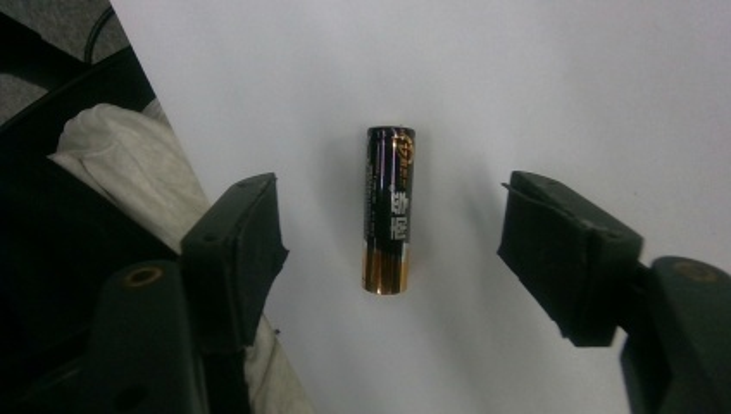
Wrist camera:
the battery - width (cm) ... 1.3
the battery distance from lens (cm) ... 10.6
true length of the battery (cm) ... 4.9
